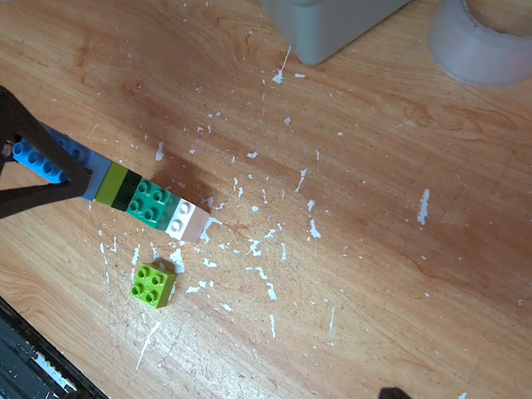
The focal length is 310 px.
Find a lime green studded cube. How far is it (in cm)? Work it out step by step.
Position in the image: (152, 289)
Edge pixels: (134, 280), (170, 293)
Span in the image = √((170 - 134)² + (293 - 280)²) = 38 px
Physical span ≈ 3.7 cm
Depth = focal length · physical span / span in the image = 310 · 3.7 / 38 = 30.2 cm
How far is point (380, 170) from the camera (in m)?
0.272
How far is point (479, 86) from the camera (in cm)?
25.8
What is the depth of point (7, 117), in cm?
15.9
